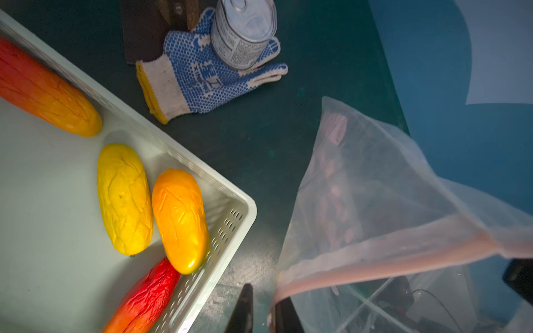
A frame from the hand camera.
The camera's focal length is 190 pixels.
Suppose the image is cut in two down the middle and only the left piece is saved. Is the red-orange mango at pixel (43, 92) in the saved piece?
Answer:
Yes.
An arrow drawn on the photo from the red-orange mango at pixel (43, 92) to the orange mango at pixel (180, 221) points which way horizontally, left or right?
Answer:
Right.
